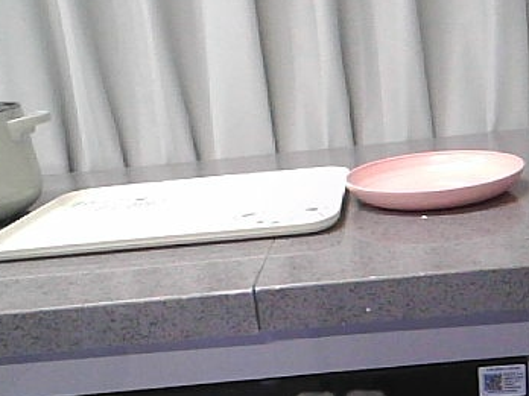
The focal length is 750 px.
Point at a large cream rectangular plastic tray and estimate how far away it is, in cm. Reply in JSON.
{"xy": [262, 208], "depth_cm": 84.8}
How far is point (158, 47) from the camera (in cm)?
117.6
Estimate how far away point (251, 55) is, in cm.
117.7
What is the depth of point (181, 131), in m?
1.226
